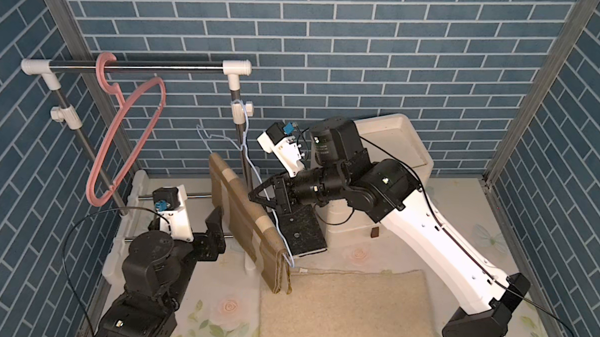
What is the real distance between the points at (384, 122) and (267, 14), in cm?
40.0
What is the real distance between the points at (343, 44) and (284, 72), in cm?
17.1
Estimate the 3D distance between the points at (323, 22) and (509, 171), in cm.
75.8
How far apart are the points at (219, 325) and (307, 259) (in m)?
0.29
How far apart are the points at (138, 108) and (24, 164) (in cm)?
38.5
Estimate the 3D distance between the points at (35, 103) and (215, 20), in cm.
43.7
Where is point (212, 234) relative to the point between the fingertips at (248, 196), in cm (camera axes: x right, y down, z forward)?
-5.3, 6.4, -5.3
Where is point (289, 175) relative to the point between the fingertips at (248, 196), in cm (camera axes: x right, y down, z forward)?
7.6, -3.2, -6.4
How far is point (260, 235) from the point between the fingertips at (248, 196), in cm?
10.8
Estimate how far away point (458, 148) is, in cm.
118.3
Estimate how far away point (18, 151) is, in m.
0.73
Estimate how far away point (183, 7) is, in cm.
85.7
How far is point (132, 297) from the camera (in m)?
0.50
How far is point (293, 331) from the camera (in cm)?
88.1
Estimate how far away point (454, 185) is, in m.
1.23
